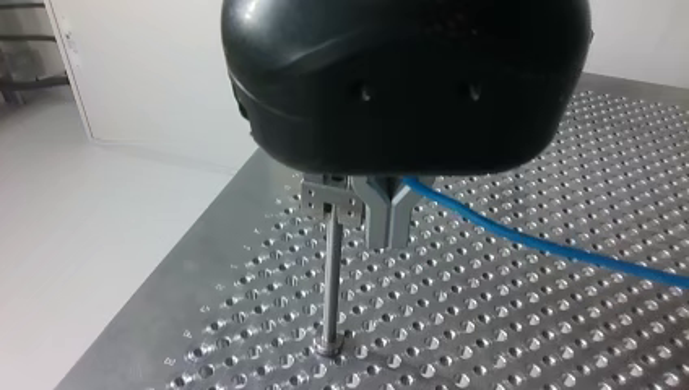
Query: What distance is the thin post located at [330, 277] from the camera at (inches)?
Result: 10.5 inches
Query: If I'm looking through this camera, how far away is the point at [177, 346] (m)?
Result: 0.297 metres
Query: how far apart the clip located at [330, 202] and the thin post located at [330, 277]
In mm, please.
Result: 54 millimetres
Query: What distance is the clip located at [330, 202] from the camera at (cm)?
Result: 23.1 centimetres
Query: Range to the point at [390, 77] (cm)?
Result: 7.7 centimetres
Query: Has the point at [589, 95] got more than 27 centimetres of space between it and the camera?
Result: yes
